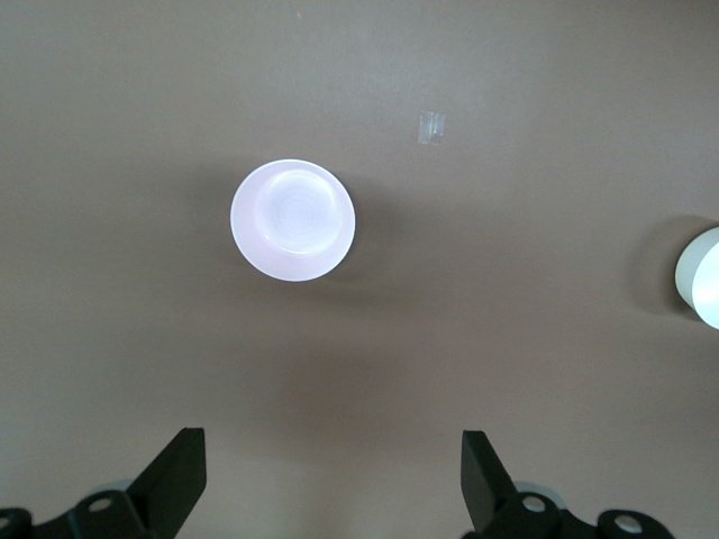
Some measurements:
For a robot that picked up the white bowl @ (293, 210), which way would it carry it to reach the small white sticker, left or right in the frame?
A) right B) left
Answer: A
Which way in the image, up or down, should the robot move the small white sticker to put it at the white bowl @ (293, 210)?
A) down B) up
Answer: A
